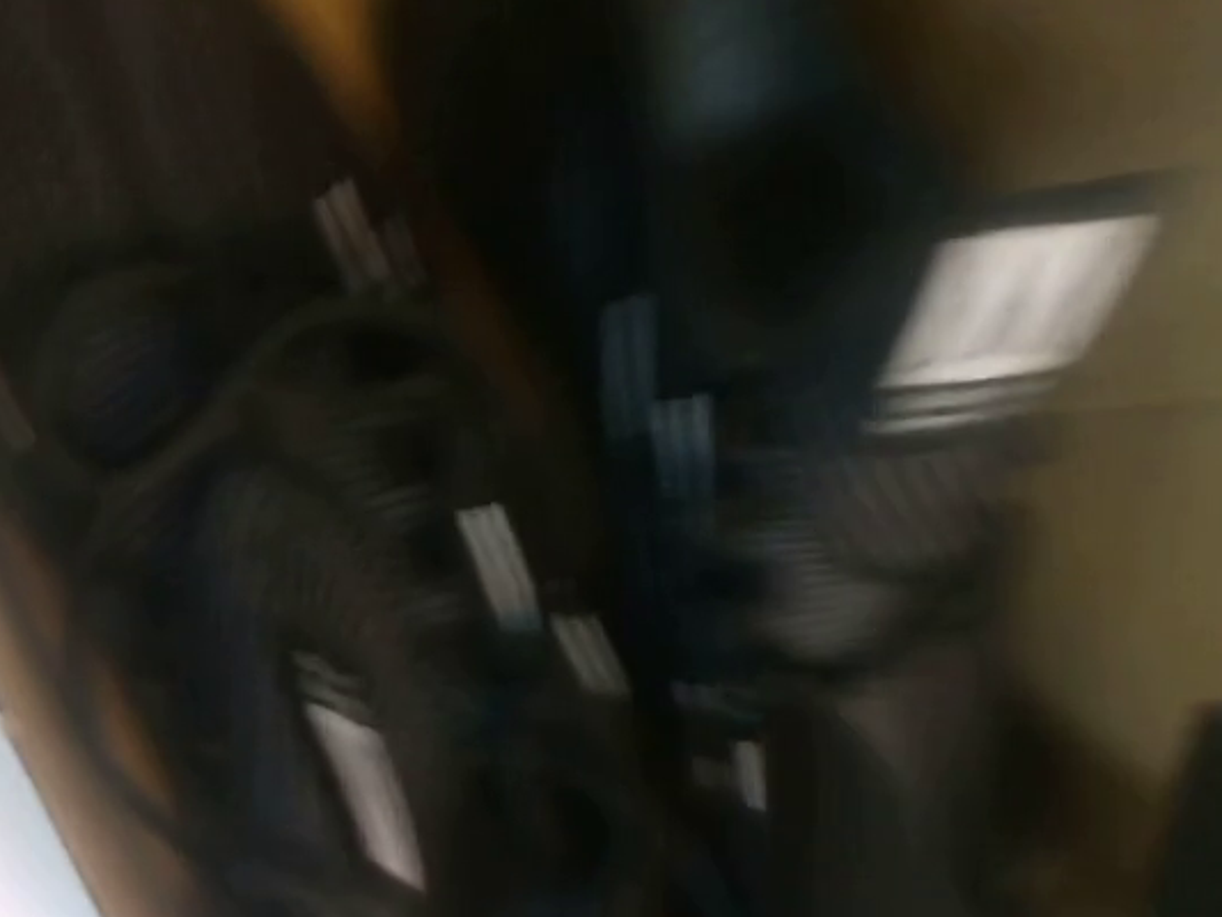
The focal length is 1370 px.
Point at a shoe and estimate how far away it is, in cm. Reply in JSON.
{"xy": [179, 349], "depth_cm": 23.5}
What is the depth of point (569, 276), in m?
0.257
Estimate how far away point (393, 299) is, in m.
0.258
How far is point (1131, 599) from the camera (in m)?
0.307
